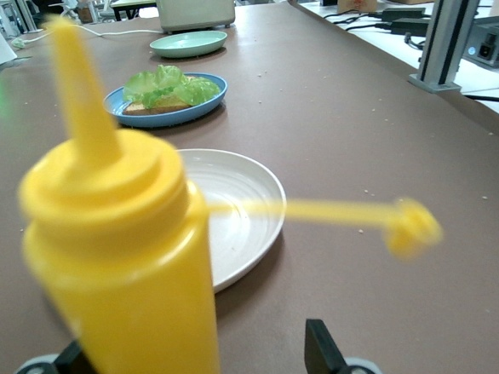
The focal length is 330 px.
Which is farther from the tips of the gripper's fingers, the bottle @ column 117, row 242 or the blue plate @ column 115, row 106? blue plate
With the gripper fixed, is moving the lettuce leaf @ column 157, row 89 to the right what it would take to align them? yes
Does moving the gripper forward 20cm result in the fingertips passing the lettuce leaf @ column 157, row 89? no
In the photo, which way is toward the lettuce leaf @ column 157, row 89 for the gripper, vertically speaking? up
